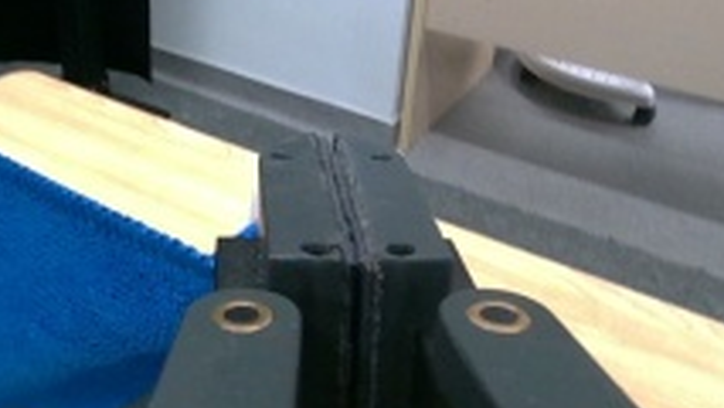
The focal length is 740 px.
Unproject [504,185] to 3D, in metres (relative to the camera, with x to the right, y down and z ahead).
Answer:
(0.313, -0.045, 1.721)

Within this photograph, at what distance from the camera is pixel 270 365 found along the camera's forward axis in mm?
64

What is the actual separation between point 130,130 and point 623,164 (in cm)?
144.1

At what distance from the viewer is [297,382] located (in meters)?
0.063

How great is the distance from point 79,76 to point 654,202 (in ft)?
4.620

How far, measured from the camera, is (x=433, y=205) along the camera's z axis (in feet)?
5.381

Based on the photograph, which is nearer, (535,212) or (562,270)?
(562,270)

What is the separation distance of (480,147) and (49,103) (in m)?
1.318

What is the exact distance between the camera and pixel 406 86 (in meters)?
1.727

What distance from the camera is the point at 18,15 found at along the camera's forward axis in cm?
173.4

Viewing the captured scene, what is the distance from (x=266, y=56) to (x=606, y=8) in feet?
2.709

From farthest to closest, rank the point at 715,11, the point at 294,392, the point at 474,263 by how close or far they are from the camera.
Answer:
the point at 715,11 → the point at 474,263 → the point at 294,392

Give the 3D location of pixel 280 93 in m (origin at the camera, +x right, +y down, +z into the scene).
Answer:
(-0.216, -0.289, 1.904)

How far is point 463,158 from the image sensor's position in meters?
1.812

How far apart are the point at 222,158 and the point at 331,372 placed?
559 mm

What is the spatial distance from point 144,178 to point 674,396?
0.399 meters

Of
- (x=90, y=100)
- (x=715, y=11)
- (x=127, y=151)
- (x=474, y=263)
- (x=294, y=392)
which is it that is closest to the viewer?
(x=294, y=392)

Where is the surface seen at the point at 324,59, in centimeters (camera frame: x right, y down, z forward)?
(-9.5, -35.5, 179.9)

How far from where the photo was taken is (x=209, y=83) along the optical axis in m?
2.005

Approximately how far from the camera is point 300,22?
5.839 ft

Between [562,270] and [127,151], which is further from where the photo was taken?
[127,151]

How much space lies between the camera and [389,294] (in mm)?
80

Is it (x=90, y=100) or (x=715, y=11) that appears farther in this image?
(x=715, y=11)
